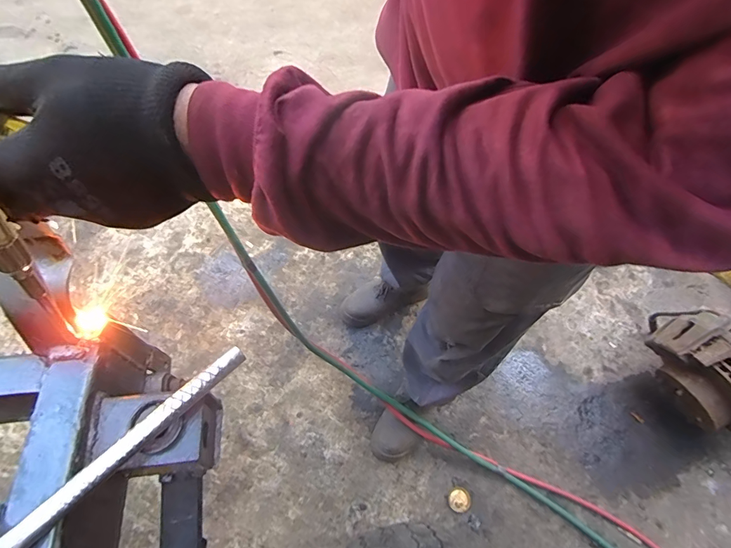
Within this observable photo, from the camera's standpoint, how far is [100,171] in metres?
0.211

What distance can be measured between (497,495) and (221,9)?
236.4cm

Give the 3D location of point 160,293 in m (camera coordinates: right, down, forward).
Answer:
(-0.627, 0.059, 1.236)

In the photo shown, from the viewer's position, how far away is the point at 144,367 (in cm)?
55.9

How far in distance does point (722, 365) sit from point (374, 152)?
1.057 m

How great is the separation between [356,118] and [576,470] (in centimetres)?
113.9

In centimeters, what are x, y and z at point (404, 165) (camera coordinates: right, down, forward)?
(2.0, -5.6, 20.9)

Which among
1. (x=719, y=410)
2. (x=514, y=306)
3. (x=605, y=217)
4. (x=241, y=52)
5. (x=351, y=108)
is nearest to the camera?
(x=605, y=217)

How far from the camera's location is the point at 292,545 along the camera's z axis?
927mm

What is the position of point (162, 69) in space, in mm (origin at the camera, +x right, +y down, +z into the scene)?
(-107, -108, 213)

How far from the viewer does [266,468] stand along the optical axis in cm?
100.8

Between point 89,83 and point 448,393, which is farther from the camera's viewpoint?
point 448,393

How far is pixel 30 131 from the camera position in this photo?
0.203 meters

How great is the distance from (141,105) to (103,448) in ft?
1.203

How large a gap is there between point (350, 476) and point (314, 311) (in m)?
0.462

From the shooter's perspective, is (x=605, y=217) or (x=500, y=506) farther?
(x=500, y=506)

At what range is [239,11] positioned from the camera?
201.4 centimetres

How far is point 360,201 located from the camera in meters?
0.221

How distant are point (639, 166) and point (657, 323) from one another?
1.168 meters

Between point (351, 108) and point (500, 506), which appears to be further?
point (500, 506)

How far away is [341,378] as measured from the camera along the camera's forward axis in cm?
112.3

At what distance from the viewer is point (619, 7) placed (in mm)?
206

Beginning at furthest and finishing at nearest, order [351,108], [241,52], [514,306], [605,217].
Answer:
[241,52], [514,306], [351,108], [605,217]
